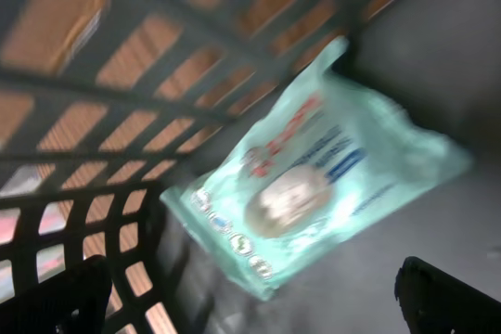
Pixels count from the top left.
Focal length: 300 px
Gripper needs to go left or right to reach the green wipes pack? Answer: Right.
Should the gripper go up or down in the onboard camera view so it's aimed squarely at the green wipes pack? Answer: Up.
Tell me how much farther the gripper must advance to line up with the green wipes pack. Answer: 40 millimeters.
